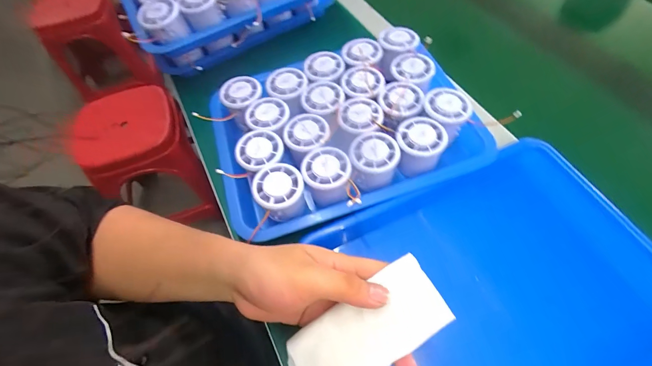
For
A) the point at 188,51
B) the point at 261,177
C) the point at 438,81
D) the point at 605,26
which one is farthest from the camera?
the point at 605,26

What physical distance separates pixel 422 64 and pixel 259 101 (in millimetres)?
221

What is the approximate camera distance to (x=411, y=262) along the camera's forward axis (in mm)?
244

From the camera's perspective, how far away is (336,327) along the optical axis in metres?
0.262

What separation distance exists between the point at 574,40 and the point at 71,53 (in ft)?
5.194

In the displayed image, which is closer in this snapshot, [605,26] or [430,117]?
[430,117]

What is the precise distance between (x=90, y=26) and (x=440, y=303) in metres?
0.712

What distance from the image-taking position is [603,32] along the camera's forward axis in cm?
112.5

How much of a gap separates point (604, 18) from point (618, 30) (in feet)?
0.220

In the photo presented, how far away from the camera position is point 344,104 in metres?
0.405

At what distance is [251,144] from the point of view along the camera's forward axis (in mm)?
379

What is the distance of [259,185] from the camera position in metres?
0.356

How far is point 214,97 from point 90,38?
0.360m

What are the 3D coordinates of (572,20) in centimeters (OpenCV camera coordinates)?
(90.2, -59.7, 114.8)

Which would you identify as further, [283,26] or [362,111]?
[283,26]

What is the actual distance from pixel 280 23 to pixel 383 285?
0.479 meters

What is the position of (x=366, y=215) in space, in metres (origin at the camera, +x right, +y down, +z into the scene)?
(0.047, 0.037, 0.359)

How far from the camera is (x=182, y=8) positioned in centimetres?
45.1

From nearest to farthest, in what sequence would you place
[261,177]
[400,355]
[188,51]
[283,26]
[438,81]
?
[400,355] → [261,177] → [438,81] → [188,51] → [283,26]

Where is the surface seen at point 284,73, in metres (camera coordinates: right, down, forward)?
(-0.058, -0.153, 0.439)

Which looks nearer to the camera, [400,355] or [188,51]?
[400,355]

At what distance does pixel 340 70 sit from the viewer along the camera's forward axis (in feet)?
1.421

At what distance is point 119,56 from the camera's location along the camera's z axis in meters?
0.612
